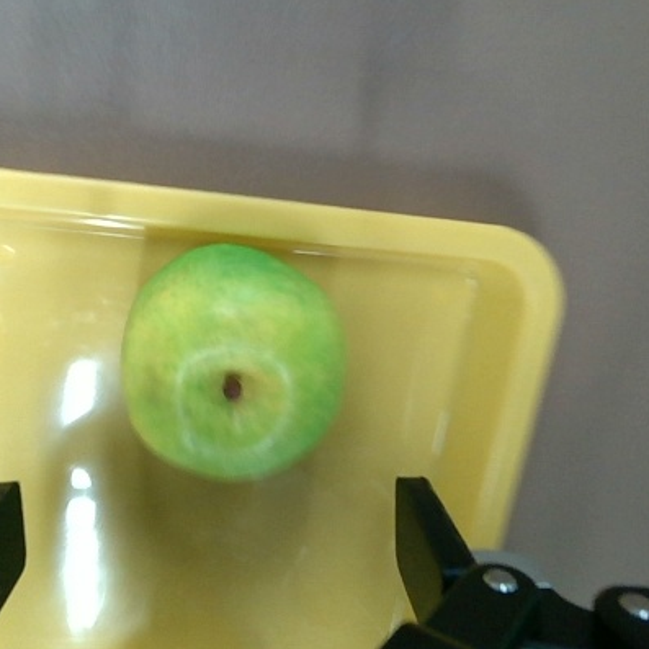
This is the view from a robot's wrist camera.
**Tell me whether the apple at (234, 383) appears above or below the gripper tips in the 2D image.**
Above.

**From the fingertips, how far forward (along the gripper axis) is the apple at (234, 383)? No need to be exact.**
0.04 meters.

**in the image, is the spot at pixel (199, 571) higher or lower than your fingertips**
Lower.

